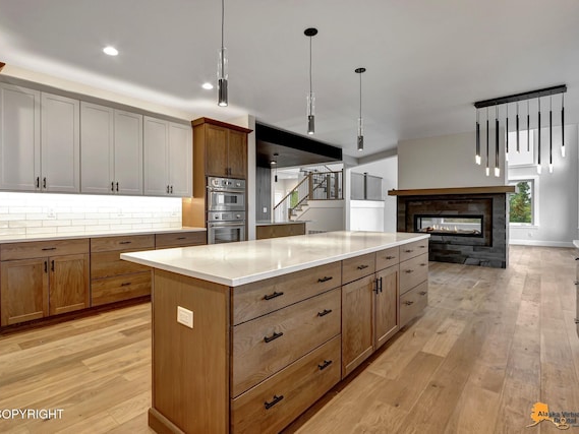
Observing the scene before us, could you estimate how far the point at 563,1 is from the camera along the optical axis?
2.40m

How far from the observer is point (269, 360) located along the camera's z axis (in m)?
1.48

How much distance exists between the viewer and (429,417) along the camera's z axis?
1.79 m

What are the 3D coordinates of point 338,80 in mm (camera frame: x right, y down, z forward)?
(571, -1607, 3794)

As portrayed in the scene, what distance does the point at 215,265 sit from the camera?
153 cm

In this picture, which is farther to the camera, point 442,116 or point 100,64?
point 442,116

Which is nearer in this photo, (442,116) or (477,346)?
(477,346)

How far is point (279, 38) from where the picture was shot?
282 centimetres

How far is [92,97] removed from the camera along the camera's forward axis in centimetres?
357

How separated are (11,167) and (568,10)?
4.95 m

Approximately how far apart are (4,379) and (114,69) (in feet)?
9.73

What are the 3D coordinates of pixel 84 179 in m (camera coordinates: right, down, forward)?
(-2.33, -0.43, 3.55)

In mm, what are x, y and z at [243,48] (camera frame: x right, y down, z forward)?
(-434, -1589, 2994)

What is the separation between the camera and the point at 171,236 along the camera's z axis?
4.05 metres

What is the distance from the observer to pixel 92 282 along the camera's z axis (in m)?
3.35

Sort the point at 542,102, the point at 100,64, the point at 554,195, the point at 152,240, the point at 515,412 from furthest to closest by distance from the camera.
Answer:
1. the point at 554,195
2. the point at 542,102
3. the point at 152,240
4. the point at 100,64
5. the point at 515,412

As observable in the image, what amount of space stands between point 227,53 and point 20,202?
269cm

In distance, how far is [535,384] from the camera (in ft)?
7.07

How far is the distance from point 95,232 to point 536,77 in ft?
18.1

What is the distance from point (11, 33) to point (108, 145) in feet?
4.41

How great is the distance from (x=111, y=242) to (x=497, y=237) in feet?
21.4

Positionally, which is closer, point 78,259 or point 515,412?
point 515,412

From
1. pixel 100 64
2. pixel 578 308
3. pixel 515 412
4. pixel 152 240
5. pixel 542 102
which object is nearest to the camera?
pixel 515 412
